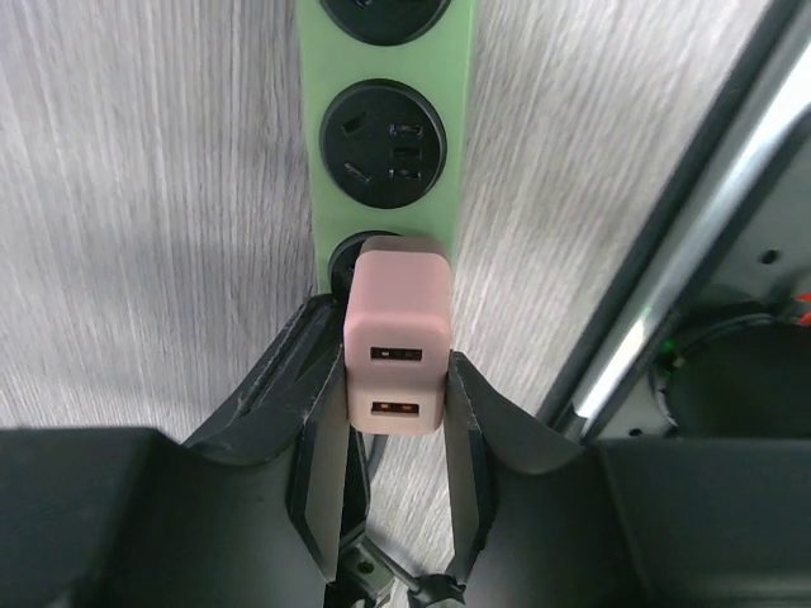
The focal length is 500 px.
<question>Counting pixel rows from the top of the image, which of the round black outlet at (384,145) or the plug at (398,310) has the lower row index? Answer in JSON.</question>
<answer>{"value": "the round black outlet"}</answer>
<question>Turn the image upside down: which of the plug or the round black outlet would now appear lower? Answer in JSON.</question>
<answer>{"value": "the round black outlet"}</answer>
